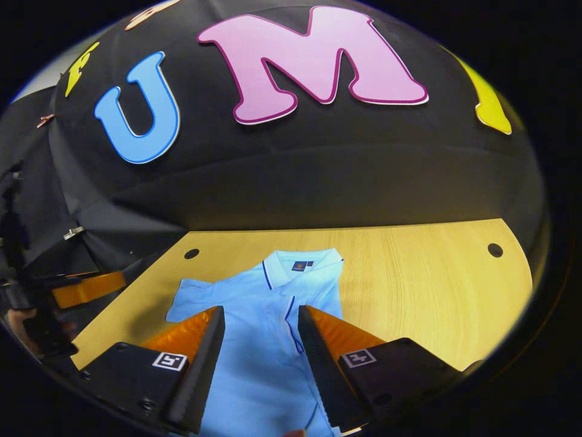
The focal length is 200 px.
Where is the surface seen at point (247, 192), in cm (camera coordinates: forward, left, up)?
(44.4, 10.2, 7.1)

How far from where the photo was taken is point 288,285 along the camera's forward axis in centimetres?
36.0

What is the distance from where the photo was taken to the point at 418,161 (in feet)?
1.01

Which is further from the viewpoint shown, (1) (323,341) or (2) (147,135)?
(2) (147,135)

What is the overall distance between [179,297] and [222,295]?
0.11 m

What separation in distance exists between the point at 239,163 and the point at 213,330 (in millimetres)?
361

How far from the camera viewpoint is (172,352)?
0.205 feet

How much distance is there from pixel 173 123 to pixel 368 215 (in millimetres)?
500

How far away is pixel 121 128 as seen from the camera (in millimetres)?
297

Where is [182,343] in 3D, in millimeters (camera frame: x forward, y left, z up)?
(74, 56, -80)

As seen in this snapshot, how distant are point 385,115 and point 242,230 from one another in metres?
0.51

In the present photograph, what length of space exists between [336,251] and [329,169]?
0.647 feet

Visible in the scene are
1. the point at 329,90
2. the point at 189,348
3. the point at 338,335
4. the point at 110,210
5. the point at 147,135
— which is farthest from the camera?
the point at 110,210

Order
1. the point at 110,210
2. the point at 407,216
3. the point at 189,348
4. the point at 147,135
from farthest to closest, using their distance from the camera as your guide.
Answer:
1. the point at 110,210
2. the point at 407,216
3. the point at 147,135
4. the point at 189,348

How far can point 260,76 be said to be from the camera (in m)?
0.24

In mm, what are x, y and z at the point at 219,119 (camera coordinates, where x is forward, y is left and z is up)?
(309, 128, 216)

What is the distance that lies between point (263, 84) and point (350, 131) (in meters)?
0.17

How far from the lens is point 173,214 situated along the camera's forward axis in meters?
0.55

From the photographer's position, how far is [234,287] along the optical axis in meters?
0.38

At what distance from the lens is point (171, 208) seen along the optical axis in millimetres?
520

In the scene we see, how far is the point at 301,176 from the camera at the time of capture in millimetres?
390

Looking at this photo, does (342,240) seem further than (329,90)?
Yes

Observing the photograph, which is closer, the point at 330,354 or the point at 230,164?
the point at 330,354
